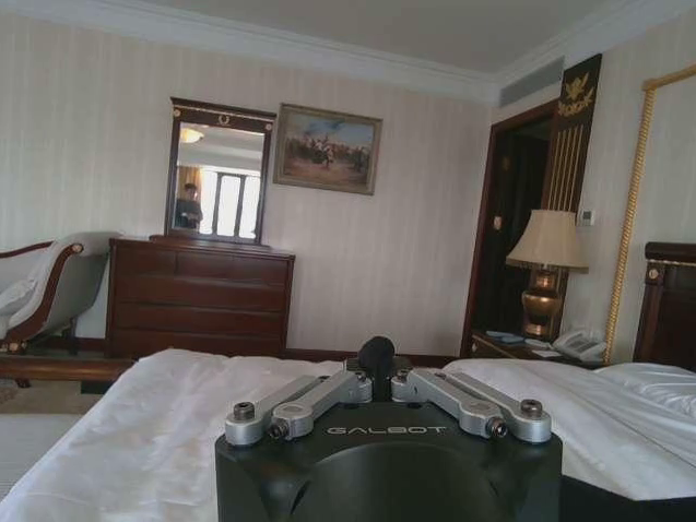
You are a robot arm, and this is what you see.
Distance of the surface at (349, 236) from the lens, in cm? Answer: 350.7
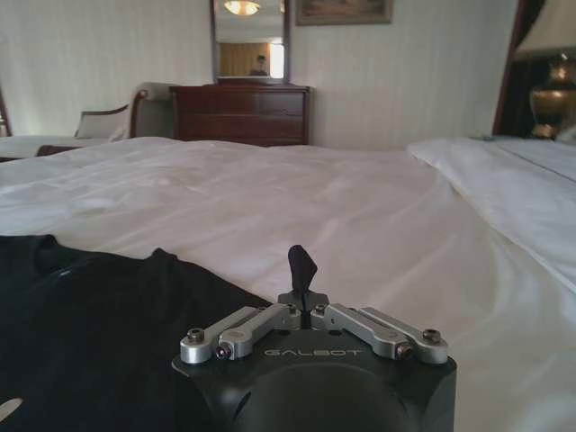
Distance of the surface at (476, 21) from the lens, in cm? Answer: 282.0
